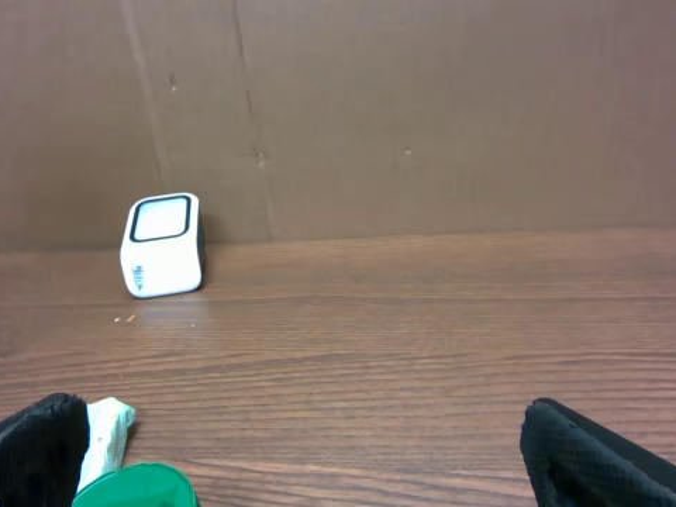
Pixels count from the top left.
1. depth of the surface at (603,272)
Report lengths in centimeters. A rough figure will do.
about 50 centimeters
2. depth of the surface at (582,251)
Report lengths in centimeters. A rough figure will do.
about 55 centimeters
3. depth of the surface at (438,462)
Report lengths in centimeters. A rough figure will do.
about 30 centimeters
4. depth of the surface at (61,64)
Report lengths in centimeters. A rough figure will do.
about 58 centimeters
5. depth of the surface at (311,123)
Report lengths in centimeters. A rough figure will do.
about 58 centimeters
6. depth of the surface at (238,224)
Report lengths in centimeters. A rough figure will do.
about 65 centimeters
